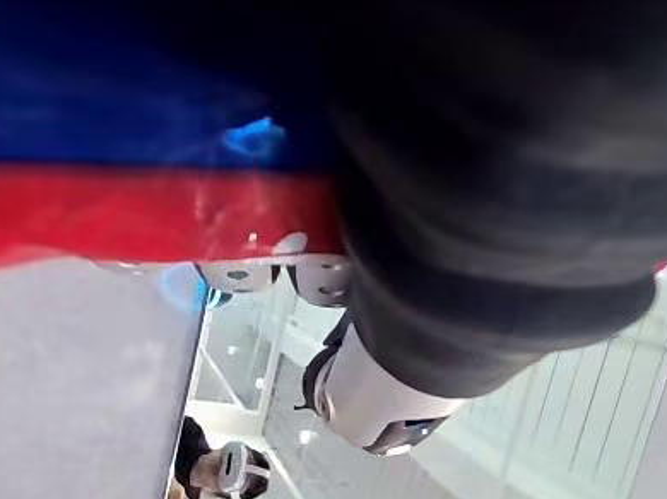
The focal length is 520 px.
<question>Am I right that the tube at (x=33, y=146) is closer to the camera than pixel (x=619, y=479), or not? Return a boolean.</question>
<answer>true</answer>
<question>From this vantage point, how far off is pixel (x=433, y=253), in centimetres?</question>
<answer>6.9</answer>
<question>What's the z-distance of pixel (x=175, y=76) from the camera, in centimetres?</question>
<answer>6.3</answer>
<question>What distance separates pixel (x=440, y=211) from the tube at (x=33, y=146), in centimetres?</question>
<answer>4.7</answer>
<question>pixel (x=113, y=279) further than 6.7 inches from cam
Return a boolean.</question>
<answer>true</answer>
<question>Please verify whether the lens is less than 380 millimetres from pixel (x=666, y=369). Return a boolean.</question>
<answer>false</answer>
